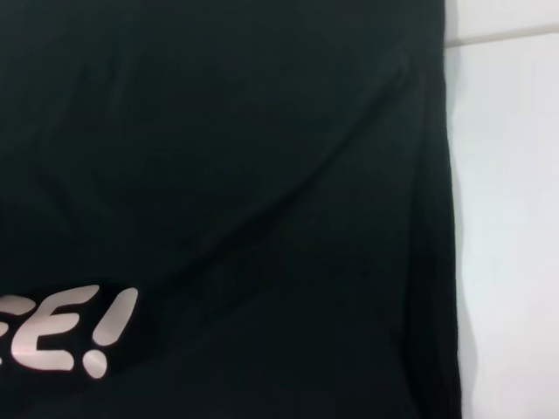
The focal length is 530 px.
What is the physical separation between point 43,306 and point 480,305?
0.716ft

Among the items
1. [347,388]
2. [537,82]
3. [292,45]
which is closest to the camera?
[347,388]

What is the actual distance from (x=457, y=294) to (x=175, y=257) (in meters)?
0.144

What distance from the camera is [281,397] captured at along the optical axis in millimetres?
232

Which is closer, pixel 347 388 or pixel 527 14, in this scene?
pixel 347 388

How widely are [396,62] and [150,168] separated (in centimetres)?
15.5

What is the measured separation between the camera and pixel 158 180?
311mm

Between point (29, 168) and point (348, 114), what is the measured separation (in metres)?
0.214

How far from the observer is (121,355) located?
0.878 ft

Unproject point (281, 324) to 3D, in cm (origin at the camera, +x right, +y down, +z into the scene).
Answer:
(-0.2, 5.3, 24.8)

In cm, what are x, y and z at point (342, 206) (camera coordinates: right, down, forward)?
(2.9, -0.2, 26.5)

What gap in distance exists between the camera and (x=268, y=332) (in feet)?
0.814

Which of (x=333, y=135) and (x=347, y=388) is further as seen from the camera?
(x=333, y=135)

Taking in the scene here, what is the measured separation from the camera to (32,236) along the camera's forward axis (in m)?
0.323

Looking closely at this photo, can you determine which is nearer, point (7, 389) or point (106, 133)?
point (7, 389)

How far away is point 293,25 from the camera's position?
332 millimetres

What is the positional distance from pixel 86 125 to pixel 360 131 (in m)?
0.186

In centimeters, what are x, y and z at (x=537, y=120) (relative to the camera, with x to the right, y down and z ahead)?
(12.3, -4.4, 26.0)

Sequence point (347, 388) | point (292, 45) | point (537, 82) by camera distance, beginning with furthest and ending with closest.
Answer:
point (292, 45)
point (537, 82)
point (347, 388)

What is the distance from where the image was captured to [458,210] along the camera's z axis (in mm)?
251

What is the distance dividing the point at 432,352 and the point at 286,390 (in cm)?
6.5

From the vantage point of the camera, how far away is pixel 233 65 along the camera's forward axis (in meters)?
0.335

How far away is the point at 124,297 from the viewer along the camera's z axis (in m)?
0.279
